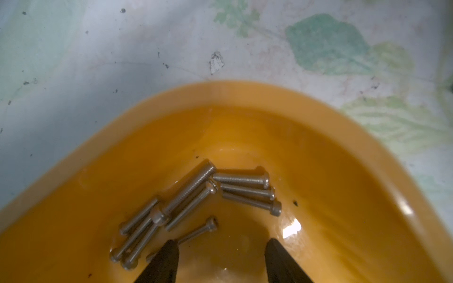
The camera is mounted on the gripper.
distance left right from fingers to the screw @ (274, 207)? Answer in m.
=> right by 0.031 meters
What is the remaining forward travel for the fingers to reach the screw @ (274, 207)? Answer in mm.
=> 6 millimeters
